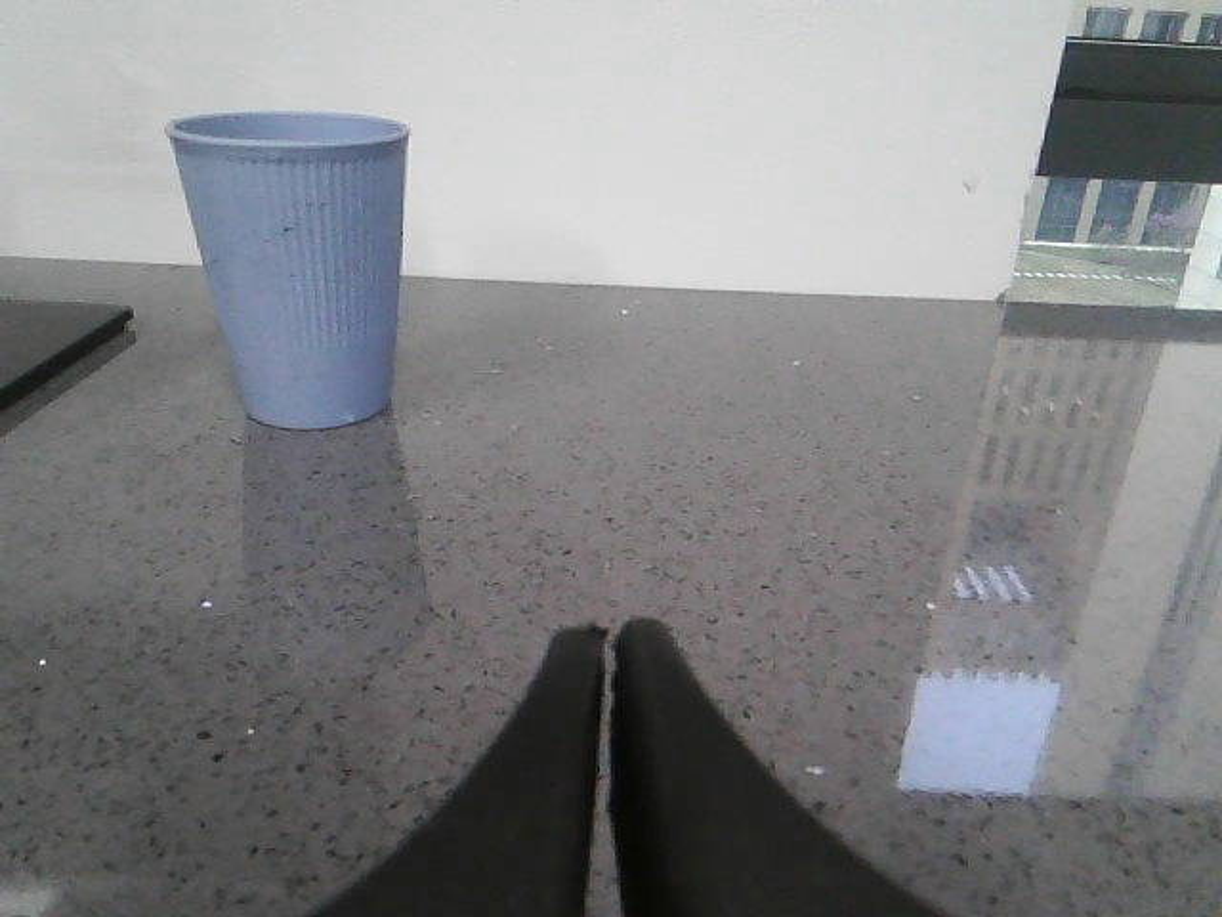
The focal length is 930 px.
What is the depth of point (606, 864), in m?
0.186
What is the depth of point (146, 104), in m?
0.525
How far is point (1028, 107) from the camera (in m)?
0.523
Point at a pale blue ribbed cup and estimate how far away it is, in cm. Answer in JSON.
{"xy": [294, 191], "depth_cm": 31.0}
